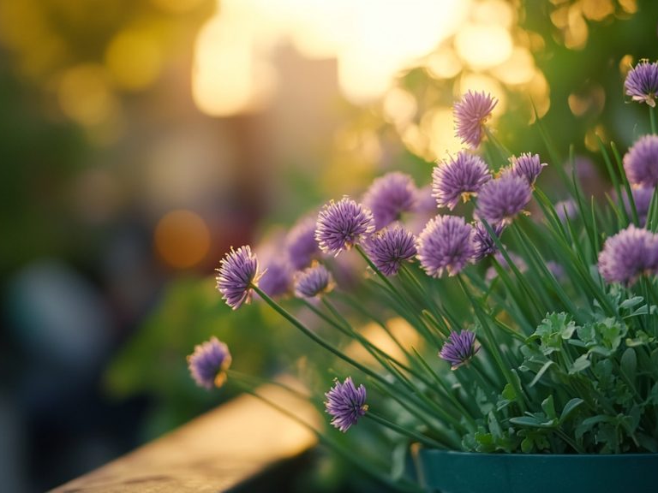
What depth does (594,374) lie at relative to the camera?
0.73 m

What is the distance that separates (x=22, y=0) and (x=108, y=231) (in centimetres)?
327

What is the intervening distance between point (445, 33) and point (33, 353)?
6104 millimetres

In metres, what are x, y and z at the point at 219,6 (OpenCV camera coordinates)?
(-1.40, -3.07, 11.89)

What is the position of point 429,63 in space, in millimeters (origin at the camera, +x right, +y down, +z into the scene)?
(157, -286, 1444)

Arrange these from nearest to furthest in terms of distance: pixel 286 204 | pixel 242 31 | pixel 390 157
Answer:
1. pixel 390 157
2. pixel 286 204
3. pixel 242 31

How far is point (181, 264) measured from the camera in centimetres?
1268

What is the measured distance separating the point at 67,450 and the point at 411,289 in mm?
4354

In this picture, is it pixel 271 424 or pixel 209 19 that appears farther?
pixel 209 19

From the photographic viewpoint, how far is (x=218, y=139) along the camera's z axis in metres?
18.9

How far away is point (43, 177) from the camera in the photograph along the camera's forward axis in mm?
9872

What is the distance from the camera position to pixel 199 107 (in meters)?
17.9

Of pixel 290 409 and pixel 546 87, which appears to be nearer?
pixel 546 87

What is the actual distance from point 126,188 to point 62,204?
308cm

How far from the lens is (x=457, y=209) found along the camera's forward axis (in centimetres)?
114

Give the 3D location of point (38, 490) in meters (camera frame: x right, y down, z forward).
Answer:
(-1.45, 1.22, 4.66)

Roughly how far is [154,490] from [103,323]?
21.5ft

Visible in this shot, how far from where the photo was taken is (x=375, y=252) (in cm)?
74

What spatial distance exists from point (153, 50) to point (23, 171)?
2.83m

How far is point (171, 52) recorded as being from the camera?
39.4ft

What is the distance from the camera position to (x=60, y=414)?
5.01 metres

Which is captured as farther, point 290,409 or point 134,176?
point 134,176

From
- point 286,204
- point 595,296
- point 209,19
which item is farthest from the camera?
point 209,19
